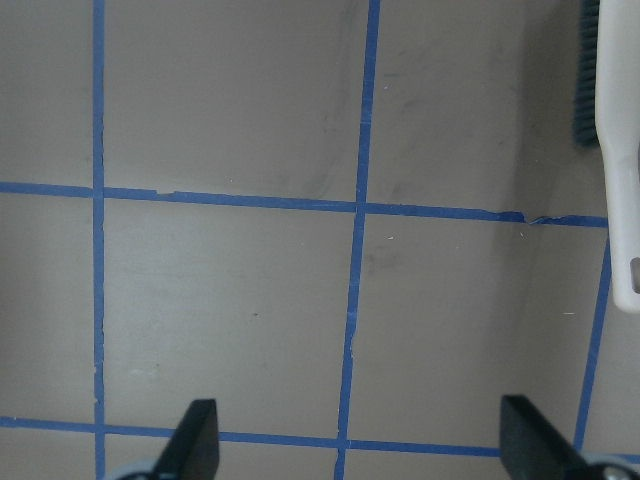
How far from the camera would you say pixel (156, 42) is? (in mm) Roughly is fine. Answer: 410 mm
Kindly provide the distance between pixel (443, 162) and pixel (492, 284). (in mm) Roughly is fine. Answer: 126 mm
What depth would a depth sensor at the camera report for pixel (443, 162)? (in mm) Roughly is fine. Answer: 425 mm
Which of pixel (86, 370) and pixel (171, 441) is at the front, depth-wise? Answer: pixel (171, 441)
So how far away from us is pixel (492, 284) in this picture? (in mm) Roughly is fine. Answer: 443 mm
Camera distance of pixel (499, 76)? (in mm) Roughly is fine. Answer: 413 mm
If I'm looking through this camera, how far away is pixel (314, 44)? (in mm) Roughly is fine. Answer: 410 mm
